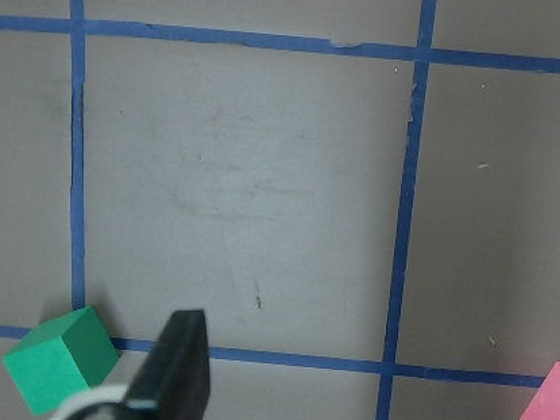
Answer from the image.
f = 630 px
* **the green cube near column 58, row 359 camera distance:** 17.7 inches
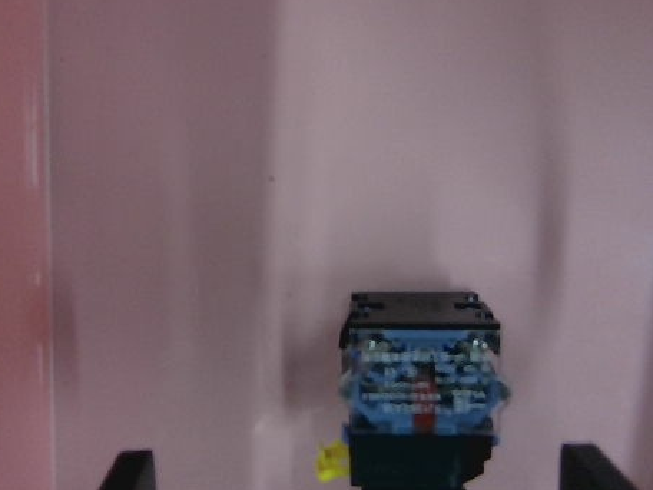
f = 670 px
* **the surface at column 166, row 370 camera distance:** 6.9 inches
